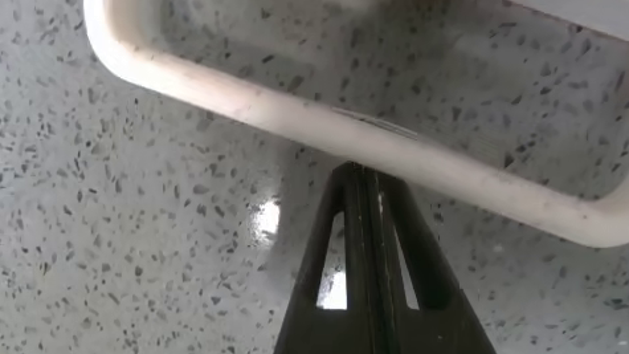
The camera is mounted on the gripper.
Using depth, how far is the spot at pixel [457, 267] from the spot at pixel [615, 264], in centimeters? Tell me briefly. The distance from the spot at pixel [457, 267] to the spot at pixel [615, 264] is 4.9 centimeters.
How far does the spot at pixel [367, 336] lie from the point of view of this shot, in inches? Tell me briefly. Relative to the camera, the spot at pixel [367, 336] sits at a depth of 3.0 inches.
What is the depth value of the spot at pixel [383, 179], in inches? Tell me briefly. From the lens, the spot at pixel [383, 179] is about 4.4 inches away.
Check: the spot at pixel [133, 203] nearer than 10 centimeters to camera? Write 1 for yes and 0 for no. 0
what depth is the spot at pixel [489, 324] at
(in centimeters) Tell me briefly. The range from the camera to the spot at pixel [489, 324] is 13.9 centimeters.
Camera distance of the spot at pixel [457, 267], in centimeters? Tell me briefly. Relative to the camera, the spot at pixel [457, 267] sits at a depth of 13.8 centimeters.
